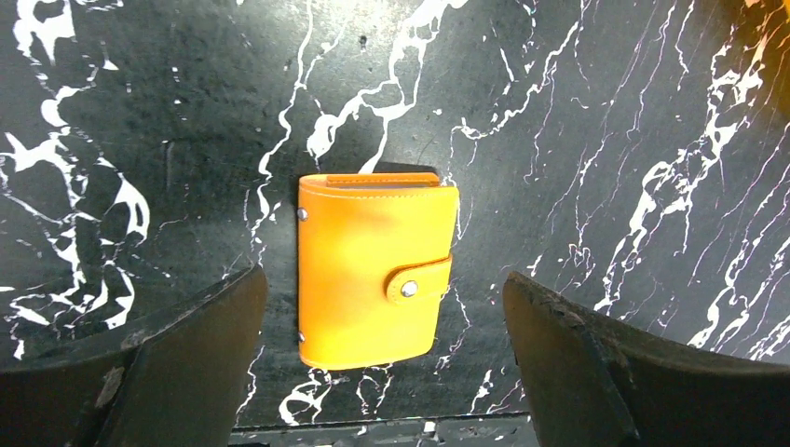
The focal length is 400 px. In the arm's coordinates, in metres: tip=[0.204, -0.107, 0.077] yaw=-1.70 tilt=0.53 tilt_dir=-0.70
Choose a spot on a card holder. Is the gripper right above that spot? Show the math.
Card holder: at (376, 218)
Spot straight below the gripper: (354, 229)
Gap right in the image ≈ 0.009 m
Gap up in the image ≈ 0.005 m
Image right, in the arm's axes = (cos(yaw), sin(yaw)) = (cos(-1.70), sin(-1.70)) = (-0.129, -0.992)
Image up, in the arm's axes = (-sin(yaw), cos(yaw)) = (0.992, -0.129)
Move = gap right × image right + gap up × image up = 0.009 × (-0.129, -0.992) + 0.005 × (0.992, -0.129) = (0.004, -0.010) m
New position = tip + move = (0.204, -0.107) + (0.004, -0.010) = (0.208, -0.117) m
Distance to move = √(0.004² + (-0.010)²) = 0.011 m
Lined up (within 0.02 m)? 0.011 < 0.02, so yes
